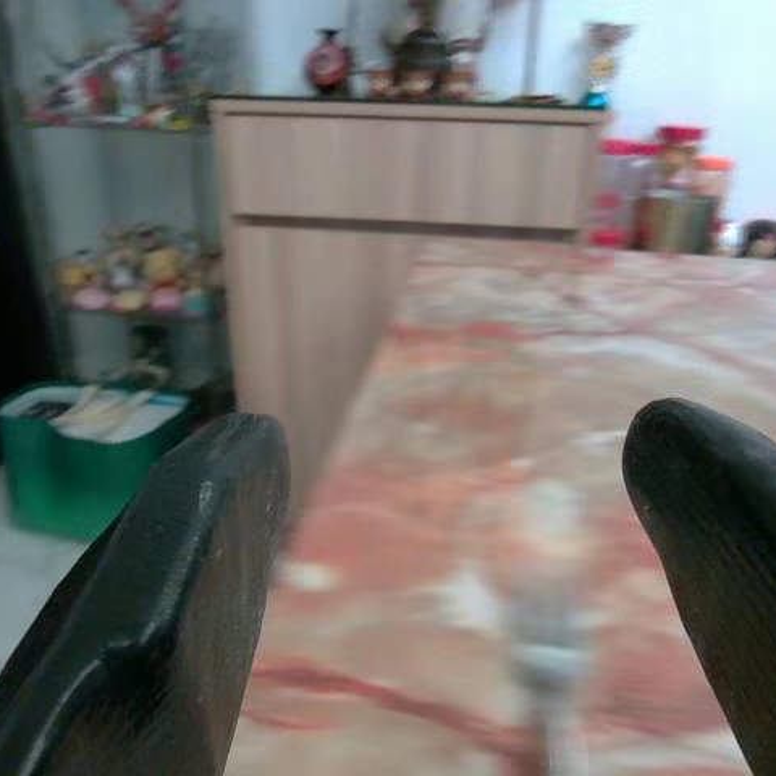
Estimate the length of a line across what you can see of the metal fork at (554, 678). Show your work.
Actual size ≈ 2.3 cm
Edge pixels: (518, 680), (581, 677)
Size in the image = √((581 - 518)² + (680 - 677)²) = 63 px
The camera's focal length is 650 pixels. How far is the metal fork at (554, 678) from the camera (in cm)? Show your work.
Depth = focal length · actual size / size in the image = 650 · 2.3 / 63 = 23.7 cm
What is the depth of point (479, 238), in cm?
104.4
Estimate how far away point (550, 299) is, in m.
0.676
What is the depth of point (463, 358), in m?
0.510
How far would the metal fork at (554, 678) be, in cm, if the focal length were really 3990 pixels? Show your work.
Depth = focal length · actual size / size in the image = 3990 · 2.3 / 63 = 145.7 cm
